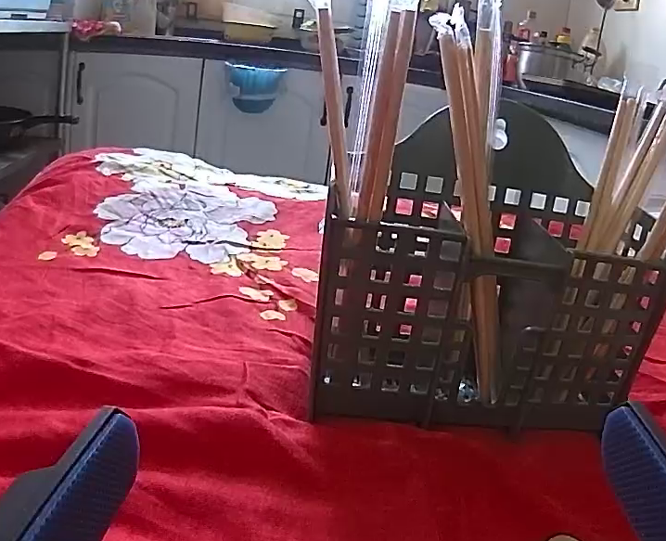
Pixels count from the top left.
**Question:** please estimate depth for the dozen wrapped chopsticks at (461,135)
No need to be exact.
**Answer:** Around 23 centimetres

**Question:** Please determine how far apart the dozen wrapped chopsticks at (461,135) and the surface at (100,243) are. No need to be exact.
**Answer:** Around 32 centimetres

**Question:** From where this photo was taken, how far away is the surface at (606,210)? No need to be exact.
**Answer:** Around 29 centimetres

**Question:** From this vantage point, how far off is the surface at (199,139)? No need to be exact.
**Answer:** Around 165 centimetres

